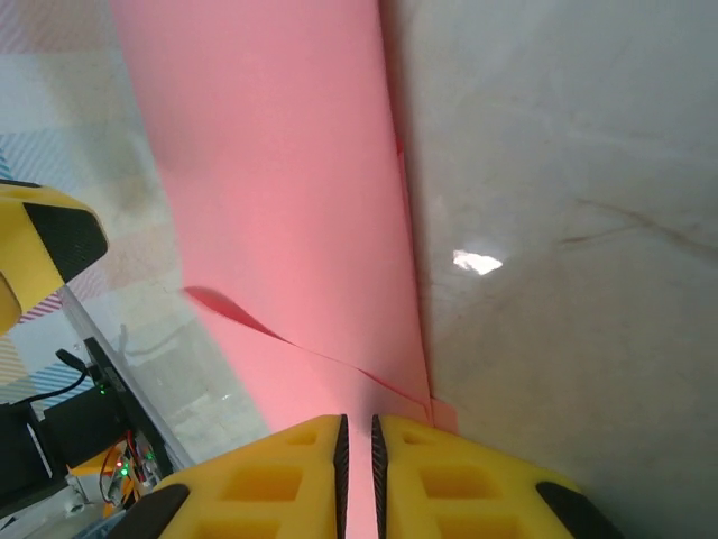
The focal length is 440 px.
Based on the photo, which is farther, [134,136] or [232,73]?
[134,136]

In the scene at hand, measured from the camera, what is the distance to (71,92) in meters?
0.19

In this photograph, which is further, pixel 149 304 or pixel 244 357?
pixel 149 304

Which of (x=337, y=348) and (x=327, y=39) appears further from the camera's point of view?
(x=337, y=348)

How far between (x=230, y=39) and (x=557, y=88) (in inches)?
2.53

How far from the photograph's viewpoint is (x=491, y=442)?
74mm

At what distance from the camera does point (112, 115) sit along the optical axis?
159mm

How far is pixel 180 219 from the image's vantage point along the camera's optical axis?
0.14 metres

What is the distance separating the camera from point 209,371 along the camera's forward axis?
0.603ft

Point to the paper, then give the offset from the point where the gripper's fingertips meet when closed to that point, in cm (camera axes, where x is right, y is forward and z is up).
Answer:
[281,202], offset (-1.7, -0.1, 4.9)

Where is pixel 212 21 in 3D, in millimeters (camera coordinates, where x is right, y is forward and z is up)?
(-28, 87, 49)

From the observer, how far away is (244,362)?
14.6 cm

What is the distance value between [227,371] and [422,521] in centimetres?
12.4

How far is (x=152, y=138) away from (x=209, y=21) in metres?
0.06

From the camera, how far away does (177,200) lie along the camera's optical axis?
0.14 m

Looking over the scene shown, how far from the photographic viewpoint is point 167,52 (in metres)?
0.11

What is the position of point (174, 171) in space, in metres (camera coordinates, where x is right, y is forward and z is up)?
(-0.054, 0.131, 0.030)

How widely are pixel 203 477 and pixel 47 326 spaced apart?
744 millimetres
